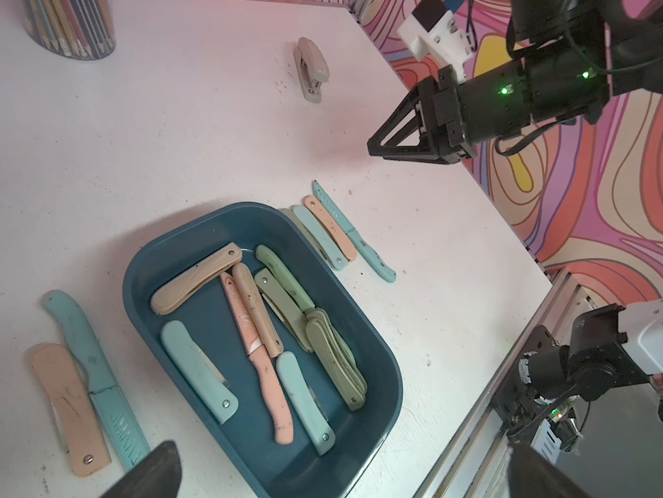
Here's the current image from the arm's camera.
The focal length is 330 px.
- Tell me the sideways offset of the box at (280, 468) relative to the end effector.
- Seen from the wrist camera, the box at (280, 468) is offset from the fingertips by 0.051 m left.
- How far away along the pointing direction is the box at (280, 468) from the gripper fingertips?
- The gripper's remaining advance to be level with the box at (280, 468) is 0.124 m.
